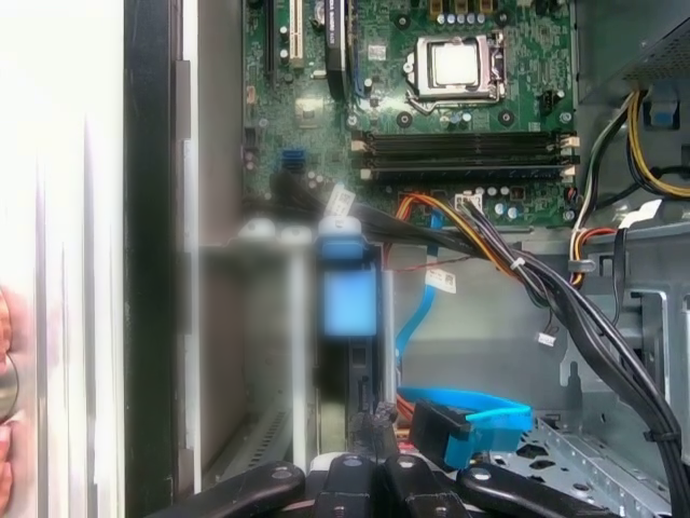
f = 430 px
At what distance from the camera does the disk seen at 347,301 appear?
6.9 inches.
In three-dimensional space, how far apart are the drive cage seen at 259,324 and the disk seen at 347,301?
6.7 inches.
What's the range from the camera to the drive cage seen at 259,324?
12.9 inches.
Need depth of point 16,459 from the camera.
13.2 inches.
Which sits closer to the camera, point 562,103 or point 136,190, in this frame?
Point 136,190.
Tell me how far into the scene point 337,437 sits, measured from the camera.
7.0 inches.
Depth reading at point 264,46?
12.5 inches.
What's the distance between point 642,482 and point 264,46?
14.6 inches.
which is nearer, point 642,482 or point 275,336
Point 642,482.
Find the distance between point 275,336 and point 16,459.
9.0 inches.
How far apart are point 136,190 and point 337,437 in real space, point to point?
5.0 inches.
